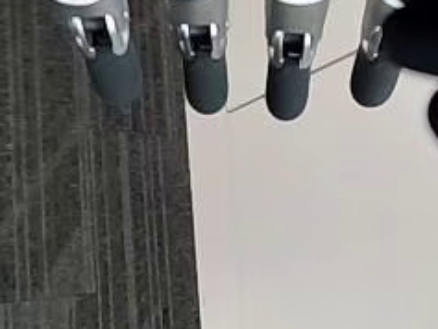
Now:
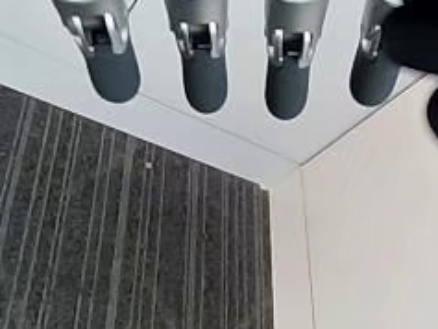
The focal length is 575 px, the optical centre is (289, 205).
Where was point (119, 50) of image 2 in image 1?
on the gripper
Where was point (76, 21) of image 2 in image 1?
on the gripper
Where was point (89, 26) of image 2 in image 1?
on the gripper
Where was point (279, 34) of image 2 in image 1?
on the gripper
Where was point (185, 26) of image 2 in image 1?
on the gripper
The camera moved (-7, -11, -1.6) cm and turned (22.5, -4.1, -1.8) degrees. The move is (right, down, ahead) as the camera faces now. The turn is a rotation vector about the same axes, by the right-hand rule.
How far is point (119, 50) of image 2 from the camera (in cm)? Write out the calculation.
In image 1: it moves with the camera, so can't triangulate
Depth ≈ 15.8 cm
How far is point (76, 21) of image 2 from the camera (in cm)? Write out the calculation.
In image 1: it moves with the camera, so can't triangulate
Depth ≈ 14.1 cm
